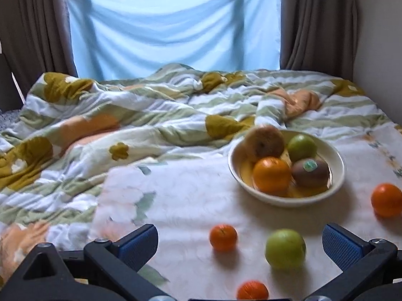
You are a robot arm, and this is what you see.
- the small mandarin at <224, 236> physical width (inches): 1.4
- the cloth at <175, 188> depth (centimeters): 42.5
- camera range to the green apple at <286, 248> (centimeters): 29.0
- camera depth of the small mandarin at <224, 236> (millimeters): 321
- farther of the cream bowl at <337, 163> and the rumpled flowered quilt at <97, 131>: rumpled flowered quilt
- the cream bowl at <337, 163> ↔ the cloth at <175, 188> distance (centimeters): 27.6
